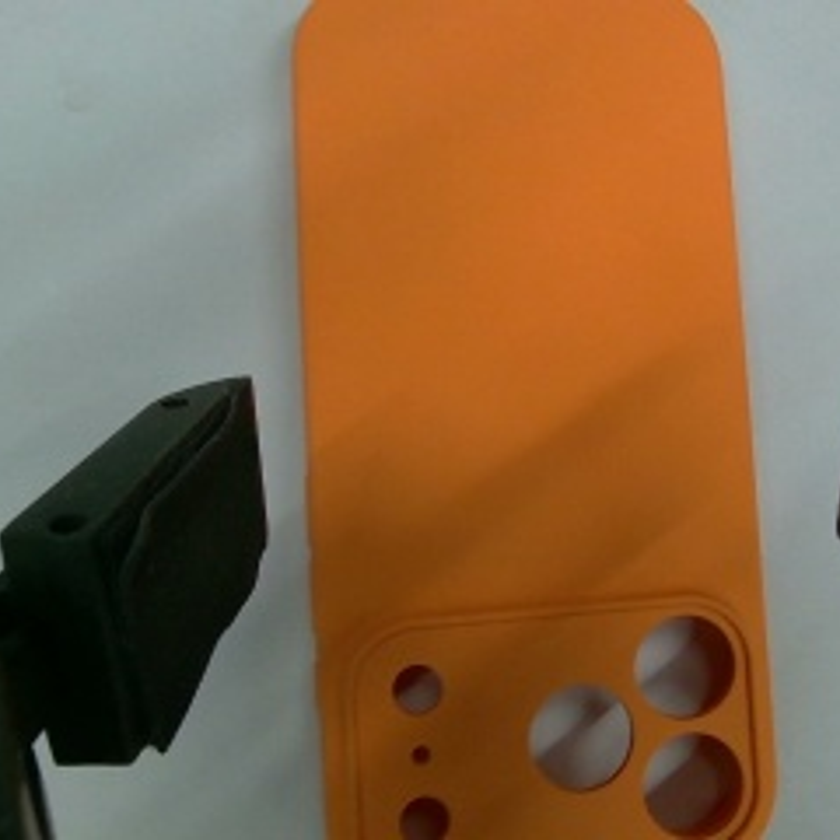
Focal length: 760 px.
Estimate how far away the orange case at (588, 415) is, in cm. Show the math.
Real size ≈ 7.4 cm
Endpoints: (309, 428), (746, 409)
Apparent size = √((746 - 309)² + (428 - 409)²) = 437 px
Depth = focal length · real size / apparent size = 760 · 7.4 / 437 = 12.9 cm
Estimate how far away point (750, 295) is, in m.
0.145
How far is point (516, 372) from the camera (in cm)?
12.6
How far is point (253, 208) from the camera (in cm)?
13.3
